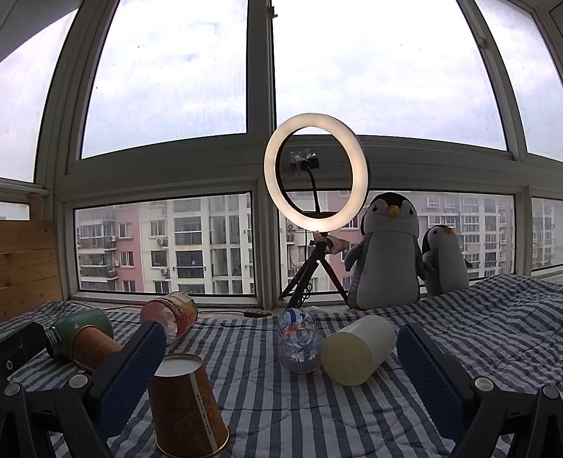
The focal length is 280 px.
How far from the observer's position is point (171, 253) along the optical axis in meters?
0.761

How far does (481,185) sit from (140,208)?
1.050 metres

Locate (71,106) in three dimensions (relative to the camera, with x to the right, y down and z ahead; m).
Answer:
(-0.731, -0.442, 0.694)

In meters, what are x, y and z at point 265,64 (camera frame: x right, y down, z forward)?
(-0.045, -0.473, 0.699)

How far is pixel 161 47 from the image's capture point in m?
0.724

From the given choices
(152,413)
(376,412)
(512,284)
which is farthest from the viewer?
(512,284)

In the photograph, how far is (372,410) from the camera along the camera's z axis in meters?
0.236

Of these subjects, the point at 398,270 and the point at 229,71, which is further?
the point at 229,71

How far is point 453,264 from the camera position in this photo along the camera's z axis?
0.613 metres

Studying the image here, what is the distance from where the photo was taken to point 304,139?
0.667 metres

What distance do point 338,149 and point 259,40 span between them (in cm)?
43.0

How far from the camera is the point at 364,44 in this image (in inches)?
29.11

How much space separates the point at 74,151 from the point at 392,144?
100.1 cm

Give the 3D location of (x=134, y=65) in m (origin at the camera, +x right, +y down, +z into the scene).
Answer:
(-0.494, -0.560, 0.725)

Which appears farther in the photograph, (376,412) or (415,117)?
(415,117)

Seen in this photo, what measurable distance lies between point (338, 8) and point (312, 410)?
110.2 centimetres

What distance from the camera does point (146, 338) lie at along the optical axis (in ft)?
0.284

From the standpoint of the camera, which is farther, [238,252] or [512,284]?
[238,252]

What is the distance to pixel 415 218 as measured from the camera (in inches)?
24.66

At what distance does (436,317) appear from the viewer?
48.3cm

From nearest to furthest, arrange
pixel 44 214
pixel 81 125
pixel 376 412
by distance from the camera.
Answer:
pixel 376 412 < pixel 44 214 < pixel 81 125

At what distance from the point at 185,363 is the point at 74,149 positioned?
872mm

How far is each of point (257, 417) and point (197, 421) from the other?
3.41 inches
